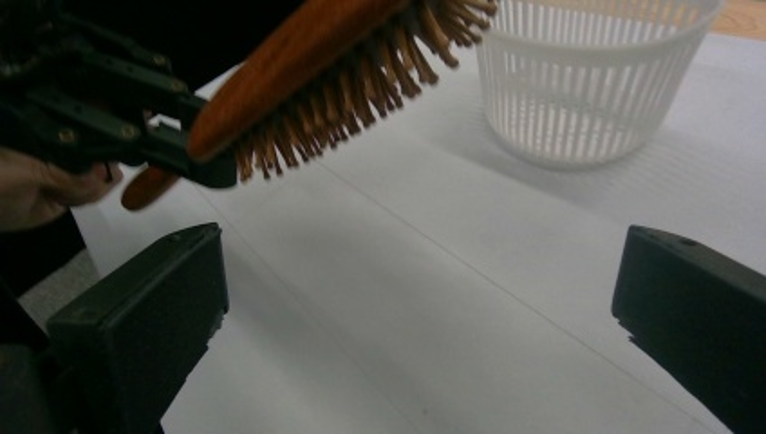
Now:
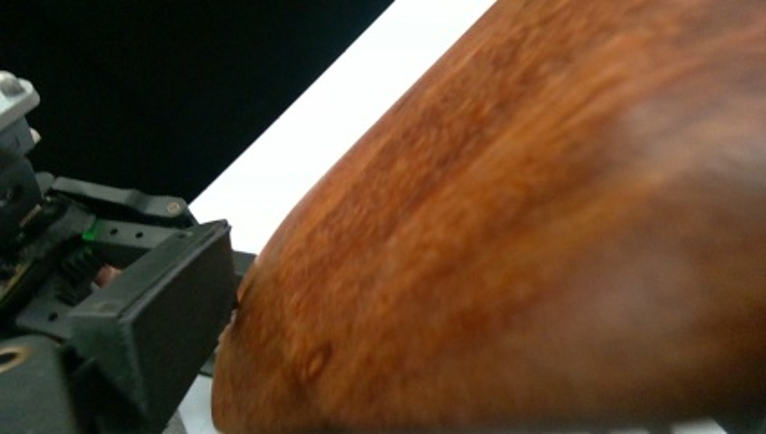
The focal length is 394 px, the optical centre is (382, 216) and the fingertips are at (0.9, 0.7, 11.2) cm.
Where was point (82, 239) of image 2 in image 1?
[81, 59]
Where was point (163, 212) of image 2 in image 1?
[149, 60]
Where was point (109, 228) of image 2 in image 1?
[104, 58]
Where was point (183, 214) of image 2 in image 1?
[165, 66]
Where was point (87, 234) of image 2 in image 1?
[86, 57]
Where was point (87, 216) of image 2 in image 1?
[88, 44]
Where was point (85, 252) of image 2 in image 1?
[81, 70]
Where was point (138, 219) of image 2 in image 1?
[128, 59]
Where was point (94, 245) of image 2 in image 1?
[90, 67]
